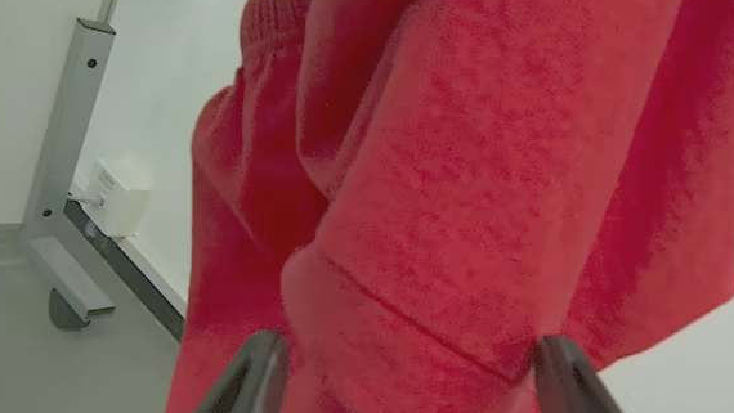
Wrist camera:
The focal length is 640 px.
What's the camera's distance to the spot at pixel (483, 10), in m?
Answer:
0.108
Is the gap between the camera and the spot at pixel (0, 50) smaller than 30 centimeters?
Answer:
no
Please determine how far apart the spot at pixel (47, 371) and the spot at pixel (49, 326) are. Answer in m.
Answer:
0.093
